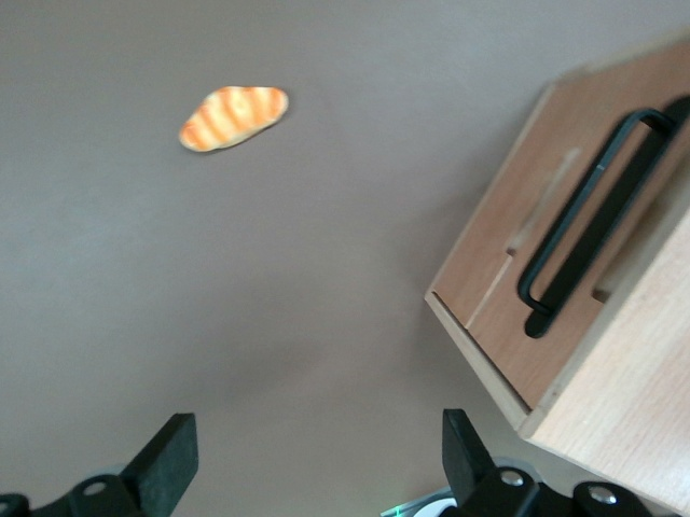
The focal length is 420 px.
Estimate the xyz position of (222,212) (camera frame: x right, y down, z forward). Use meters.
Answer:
(-0.168, -0.069, 0.558)

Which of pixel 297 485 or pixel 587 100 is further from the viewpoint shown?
pixel 297 485

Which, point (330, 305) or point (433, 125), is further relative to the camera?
point (330, 305)

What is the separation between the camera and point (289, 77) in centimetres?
52.4

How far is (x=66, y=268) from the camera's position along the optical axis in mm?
566

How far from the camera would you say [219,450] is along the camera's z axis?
0.635m

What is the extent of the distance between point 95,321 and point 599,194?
626 millimetres

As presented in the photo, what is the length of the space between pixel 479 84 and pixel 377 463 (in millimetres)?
569

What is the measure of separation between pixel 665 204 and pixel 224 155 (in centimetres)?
46.8

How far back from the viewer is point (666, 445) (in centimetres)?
28.4

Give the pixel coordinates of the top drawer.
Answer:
(561, 248)

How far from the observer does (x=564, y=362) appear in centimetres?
28.8

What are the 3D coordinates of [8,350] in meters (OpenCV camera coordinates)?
(-0.481, 0.122, 0.588)

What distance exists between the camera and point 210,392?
0.614m

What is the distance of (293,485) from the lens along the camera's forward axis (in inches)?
25.78

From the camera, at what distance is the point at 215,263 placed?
573mm

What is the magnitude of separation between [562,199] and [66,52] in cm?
58.9

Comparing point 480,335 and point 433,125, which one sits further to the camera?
point 433,125
